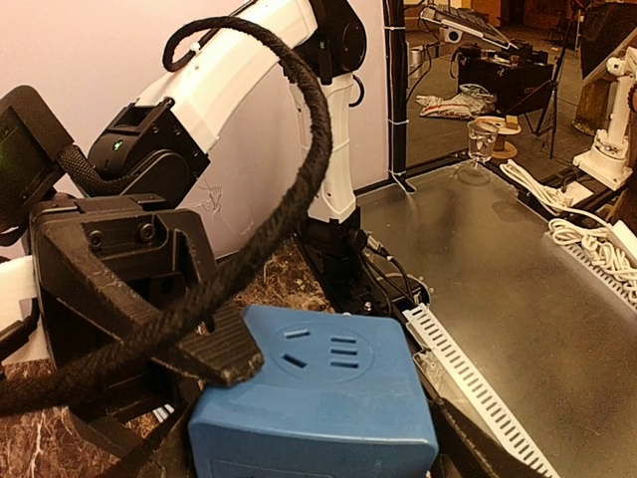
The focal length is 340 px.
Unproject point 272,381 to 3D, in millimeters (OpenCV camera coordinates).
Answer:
(-10, 36, 81)

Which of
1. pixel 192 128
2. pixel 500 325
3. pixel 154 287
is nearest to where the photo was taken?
pixel 154 287

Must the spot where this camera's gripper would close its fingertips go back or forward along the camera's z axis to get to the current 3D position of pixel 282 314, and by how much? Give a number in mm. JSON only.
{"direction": "forward", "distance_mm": 20}

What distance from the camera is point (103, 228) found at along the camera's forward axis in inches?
4.04

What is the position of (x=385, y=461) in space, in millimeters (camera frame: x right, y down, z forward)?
(17, 51, 66)

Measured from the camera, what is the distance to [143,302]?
0.284 feet

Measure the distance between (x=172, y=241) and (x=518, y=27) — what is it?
6.443 metres

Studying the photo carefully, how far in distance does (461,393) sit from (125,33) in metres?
0.725

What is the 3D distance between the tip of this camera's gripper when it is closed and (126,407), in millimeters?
93

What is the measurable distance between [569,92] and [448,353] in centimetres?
486.4

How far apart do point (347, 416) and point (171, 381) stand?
4.42 inches

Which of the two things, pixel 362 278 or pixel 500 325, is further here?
pixel 362 278

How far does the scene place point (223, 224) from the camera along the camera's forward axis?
69.5cm

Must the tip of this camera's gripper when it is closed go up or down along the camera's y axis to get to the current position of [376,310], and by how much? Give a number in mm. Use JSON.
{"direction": "down", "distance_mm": 53}

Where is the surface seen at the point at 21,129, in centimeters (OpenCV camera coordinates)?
(-15.3, -5.9, 13.0)

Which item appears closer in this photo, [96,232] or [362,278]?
[96,232]

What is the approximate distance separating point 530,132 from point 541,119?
205 mm

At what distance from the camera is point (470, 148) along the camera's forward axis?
838 mm

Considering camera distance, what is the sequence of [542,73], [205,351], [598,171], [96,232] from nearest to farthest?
1. [205,351]
2. [96,232]
3. [598,171]
4. [542,73]

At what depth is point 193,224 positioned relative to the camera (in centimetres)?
12.6

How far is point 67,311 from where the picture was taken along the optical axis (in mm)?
106

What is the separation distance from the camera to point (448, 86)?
127.28 inches

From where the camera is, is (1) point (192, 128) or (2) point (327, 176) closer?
(1) point (192, 128)

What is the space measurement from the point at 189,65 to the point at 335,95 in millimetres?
177

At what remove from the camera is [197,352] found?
0.255ft

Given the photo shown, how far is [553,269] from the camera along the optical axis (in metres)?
0.515

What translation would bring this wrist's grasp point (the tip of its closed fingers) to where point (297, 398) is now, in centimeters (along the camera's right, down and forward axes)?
(-0.6, -1.6, -1.7)
